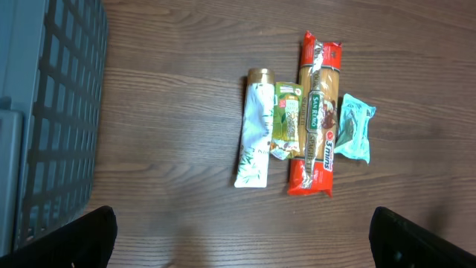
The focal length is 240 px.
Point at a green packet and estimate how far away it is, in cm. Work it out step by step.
Location: (288, 93)
Opposite edges: (283, 159), (288, 83)
Apparent size = √((288 - 283)² + (159 - 83)²) = 76 px
Actual size ≈ 13.9 cm
Depth = focal length × actual size / apparent size = 240 × 13.9 / 76 = 43.9 cm
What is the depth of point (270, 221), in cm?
45.5
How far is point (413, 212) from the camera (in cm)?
52.5
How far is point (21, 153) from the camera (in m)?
0.16
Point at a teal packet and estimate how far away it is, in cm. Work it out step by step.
Location: (352, 146)
Opposite edges: (351, 158), (360, 101)
Apparent size = √((360 - 351)² + (158 - 101)²) = 58 px
Actual size ≈ 12.2 cm
Depth = focal length × actual size / apparent size = 240 × 12.2 / 58 = 50.5 cm
